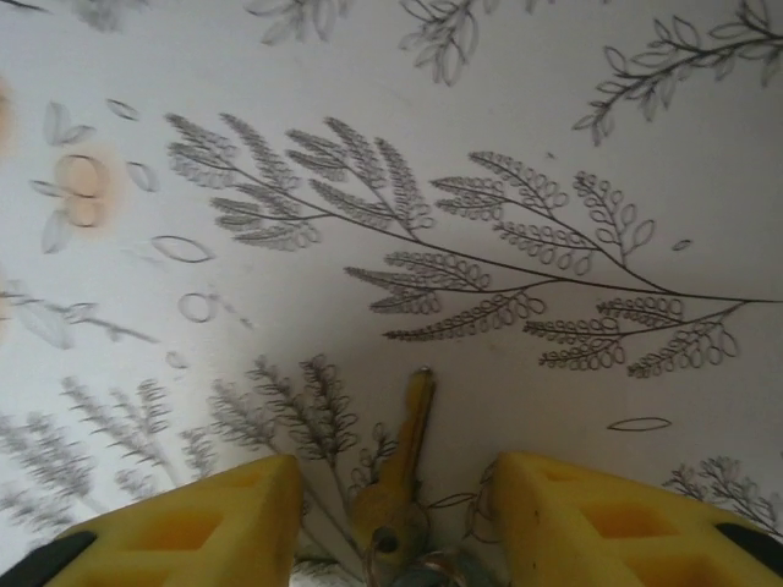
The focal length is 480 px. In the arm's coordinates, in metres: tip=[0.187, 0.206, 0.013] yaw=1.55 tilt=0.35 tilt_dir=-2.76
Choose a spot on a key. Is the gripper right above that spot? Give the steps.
Key: pixel (410, 440)
Where the gripper would land: (401, 475)
Offset right in the picture ~ 0.002 m
Offset up in the picture ~ 0.008 m
Picture right, in the arm's axes = (cos(yaw), sin(yaw)) = (cos(1.55), sin(1.55)) = (0.021, 1.000)
Picture up, in the arm's axes = (-sin(yaw), cos(yaw)) = (-1.000, 0.021)
Move = offset right * picture right + offset up * picture up = 0.002 * (0.021, 1.000) + 0.008 * (-1.000, 0.021) = (-0.008, 0.002) m
Target = tip + move = (0.187, 0.206) + (-0.008, 0.002) = (0.179, 0.208) m
Distance to move = sqrt((-0.008)**2 + 0.002**2) = 0.008 m
Lined up (within 0.02 m)? 0.008 < 0.02, so yes
